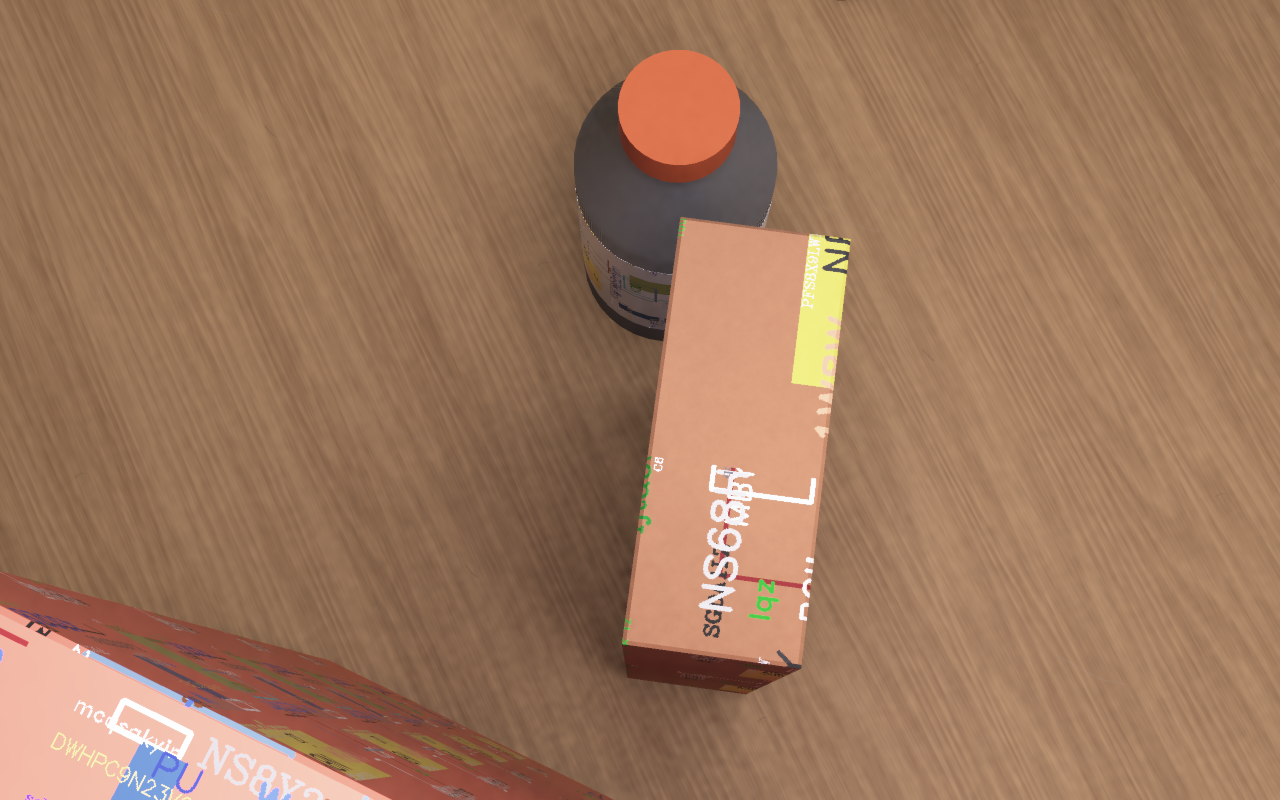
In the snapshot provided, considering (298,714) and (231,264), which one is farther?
(231,264)

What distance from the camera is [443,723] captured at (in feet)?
1.49

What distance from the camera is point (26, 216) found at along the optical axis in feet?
1.76

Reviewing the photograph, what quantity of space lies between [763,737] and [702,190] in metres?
0.18

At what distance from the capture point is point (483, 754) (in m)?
0.39

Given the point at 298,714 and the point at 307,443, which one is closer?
the point at 298,714

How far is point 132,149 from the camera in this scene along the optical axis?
0.54 meters

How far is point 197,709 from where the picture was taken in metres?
0.19

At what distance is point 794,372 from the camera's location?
34.6 cm

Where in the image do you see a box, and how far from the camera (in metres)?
(735,457), 0.342 metres

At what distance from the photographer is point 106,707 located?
19.3 centimetres

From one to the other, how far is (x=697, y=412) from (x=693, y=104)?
0.10 metres

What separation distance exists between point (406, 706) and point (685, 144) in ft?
0.55

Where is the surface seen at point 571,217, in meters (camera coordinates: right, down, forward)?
(-0.022, -0.059, 0.537)

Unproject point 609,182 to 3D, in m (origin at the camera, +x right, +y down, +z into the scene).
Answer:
(-0.008, -0.056, 0.431)

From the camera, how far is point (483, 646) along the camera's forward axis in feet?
1.67

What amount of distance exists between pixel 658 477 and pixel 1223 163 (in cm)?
28.9

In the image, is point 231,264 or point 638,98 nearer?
point 638,98
